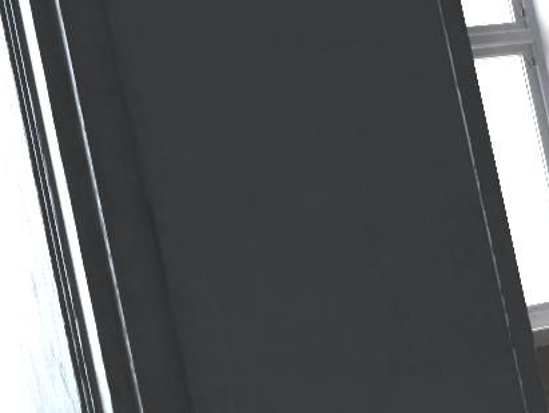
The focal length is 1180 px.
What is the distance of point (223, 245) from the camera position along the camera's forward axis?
0.58m

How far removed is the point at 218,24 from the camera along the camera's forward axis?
1.97 feet

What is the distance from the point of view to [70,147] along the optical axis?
62 cm

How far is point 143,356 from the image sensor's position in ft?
1.89

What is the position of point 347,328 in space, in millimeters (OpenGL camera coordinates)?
(36, -60, -588)

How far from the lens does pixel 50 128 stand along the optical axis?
69cm

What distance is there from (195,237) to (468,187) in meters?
0.15

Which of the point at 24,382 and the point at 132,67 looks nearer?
the point at 132,67

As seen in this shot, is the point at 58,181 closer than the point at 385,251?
No

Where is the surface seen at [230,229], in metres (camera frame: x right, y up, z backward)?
(-0.02, -0.01, -0.58)

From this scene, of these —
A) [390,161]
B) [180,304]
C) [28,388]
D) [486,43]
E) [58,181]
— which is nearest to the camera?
[180,304]

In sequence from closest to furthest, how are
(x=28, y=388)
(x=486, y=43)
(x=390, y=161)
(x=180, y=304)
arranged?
1. (x=180, y=304)
2. (x=390, y=161)
3. (x=28, y=388)
4. (x=486, y=43)

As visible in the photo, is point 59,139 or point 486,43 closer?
point 59,139

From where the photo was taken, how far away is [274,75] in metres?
0.60

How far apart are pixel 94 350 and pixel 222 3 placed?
0.21 meters

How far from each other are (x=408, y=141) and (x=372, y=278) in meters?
0.08

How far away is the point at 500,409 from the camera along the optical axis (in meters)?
0.60

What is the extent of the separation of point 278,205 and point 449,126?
10 cm

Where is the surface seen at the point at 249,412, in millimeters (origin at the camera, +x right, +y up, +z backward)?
(-12, -98, -567)

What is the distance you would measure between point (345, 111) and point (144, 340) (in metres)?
0.15

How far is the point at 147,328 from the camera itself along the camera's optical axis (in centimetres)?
58

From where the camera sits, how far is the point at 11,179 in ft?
4.31

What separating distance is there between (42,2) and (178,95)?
0.31 ft
